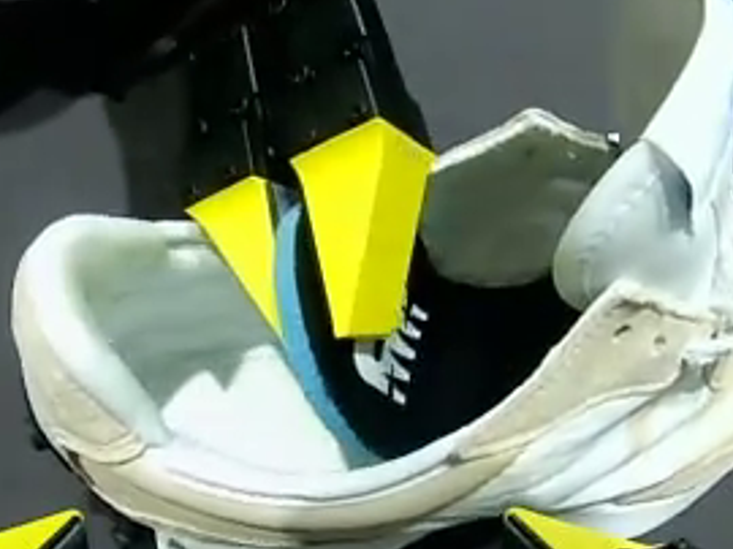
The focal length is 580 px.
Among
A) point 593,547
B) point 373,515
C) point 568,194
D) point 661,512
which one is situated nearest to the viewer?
point 593,547

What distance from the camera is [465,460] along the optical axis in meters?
0.108

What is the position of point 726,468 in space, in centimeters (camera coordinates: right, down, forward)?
(12.7, 6.2, 16.2)

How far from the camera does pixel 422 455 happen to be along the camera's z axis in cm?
10.8

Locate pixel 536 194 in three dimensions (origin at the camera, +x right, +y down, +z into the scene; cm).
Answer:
(4.6, -2.2, 14.9)

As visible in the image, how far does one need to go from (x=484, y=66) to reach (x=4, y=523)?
34.6cm

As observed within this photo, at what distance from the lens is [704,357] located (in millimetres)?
117

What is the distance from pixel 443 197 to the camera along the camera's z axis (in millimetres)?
150

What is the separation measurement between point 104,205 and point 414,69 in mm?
192

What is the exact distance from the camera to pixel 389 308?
0.109 meters

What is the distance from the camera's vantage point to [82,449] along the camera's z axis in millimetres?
97

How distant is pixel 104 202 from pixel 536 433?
22.4 cm

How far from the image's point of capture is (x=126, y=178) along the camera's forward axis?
0.866 feet

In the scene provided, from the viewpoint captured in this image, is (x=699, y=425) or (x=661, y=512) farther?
(x=661, y=512)

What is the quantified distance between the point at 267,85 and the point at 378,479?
85mm

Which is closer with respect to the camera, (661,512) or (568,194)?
(568,194)

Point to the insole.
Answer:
[424, 373]

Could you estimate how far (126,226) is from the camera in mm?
109
